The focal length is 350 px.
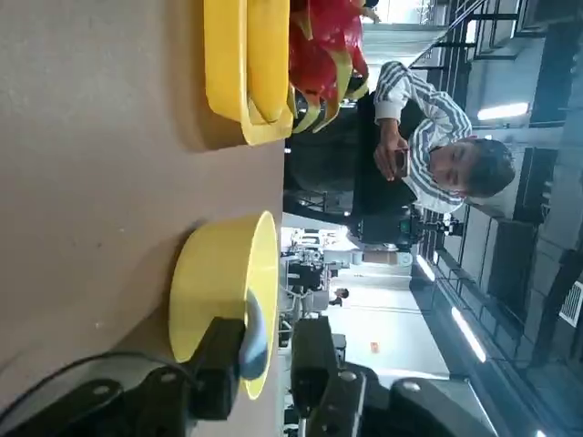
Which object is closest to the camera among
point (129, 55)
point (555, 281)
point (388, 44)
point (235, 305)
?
point (129, 55)

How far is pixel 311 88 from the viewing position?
344 mm

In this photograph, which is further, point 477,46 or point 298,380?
point 477,46

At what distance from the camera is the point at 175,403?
0.091 meters

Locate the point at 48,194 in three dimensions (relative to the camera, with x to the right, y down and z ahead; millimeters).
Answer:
(-77, -9, 110)

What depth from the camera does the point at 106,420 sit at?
9.0cm

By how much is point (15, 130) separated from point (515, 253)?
5.871 m

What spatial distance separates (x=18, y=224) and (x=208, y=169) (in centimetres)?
15.6

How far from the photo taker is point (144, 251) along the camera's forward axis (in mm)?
169

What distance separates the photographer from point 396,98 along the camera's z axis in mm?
1065

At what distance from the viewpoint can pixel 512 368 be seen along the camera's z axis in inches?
179.74

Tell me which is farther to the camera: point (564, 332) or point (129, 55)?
point (564, 332)

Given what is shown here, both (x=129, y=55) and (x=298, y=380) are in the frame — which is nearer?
(x=298, y=380)

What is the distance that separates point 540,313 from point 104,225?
498.7 cm

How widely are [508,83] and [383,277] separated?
3808 mm

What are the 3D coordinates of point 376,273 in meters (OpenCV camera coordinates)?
(1.553, 0.969, 6.648)

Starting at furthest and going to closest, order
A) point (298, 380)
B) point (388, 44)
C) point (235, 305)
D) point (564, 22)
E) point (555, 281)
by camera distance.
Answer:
1. point (388, 44)
2. point (564, 22)
3. point (555, 281)
4. point (235, 305)
5. point (298, 380)

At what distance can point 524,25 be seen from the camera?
485.3cm

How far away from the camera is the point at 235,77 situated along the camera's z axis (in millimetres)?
212

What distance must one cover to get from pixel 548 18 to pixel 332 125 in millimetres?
5031

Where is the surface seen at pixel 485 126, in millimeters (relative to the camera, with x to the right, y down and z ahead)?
(3221, -1619, 5879)

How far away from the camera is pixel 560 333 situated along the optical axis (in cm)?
402.5

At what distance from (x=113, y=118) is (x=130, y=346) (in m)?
0.102
